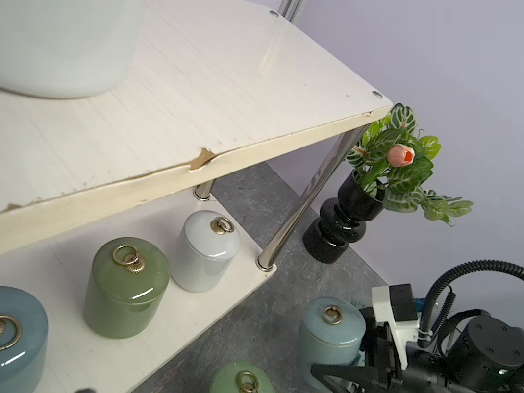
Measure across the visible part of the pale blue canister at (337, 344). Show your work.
True size ≈ 7.2 cm
Edge pixels: (299, 336), (359, 350)
Size in the image = sqrt((359 - 299)^2 + (350 - 336)^2) = 62 px
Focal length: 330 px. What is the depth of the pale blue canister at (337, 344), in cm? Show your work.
Distance = focal length * true size / size in the image = 330 * 7.2 / 62 = 38.3 cm
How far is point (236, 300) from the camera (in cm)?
46.1
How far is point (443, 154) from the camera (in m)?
0.69
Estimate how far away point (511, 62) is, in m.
0.59
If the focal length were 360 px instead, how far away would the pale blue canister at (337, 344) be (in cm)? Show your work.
Distance = focal length * true size / size in the image = 360 * 7.2 / 62 = 41.8 cm
